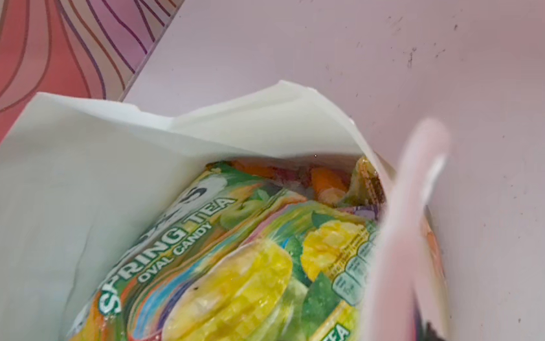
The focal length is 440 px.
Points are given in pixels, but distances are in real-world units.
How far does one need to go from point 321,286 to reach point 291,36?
34.7cm

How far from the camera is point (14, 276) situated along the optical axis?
21.4cm

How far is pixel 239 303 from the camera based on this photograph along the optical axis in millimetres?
176

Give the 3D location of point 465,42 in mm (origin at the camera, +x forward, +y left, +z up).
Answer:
(377, -182, 113)

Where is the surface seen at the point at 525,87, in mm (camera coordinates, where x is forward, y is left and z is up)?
(342, -220, 66)

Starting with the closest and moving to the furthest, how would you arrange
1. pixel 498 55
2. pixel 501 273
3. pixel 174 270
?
pixel 174 270 < pixel 501 273 < pixel 498 55

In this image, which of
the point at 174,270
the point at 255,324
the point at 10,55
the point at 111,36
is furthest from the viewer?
the point at 111,36

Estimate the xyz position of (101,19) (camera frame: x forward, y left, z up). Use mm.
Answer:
(569, 206, 179)

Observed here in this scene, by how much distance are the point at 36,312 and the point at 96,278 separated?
0.029 m

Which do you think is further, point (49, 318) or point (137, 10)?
point (137, 10)

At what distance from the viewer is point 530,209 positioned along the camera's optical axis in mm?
321

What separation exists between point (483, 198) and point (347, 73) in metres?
0.175

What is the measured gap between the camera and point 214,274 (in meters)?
0.187

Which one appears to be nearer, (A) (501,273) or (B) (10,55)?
(A) (501,273)

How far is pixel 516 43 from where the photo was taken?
35.4 cm

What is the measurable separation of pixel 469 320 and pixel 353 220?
19.8 centimetres

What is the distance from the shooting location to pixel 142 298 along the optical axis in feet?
0.630

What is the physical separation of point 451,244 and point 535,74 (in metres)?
0.158

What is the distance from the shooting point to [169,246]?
0.690ft

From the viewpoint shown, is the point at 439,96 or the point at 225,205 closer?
the point at 225,205

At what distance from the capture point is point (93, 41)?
1.883 feet

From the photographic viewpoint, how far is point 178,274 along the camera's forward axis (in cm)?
19.3

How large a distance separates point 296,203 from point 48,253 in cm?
11.3
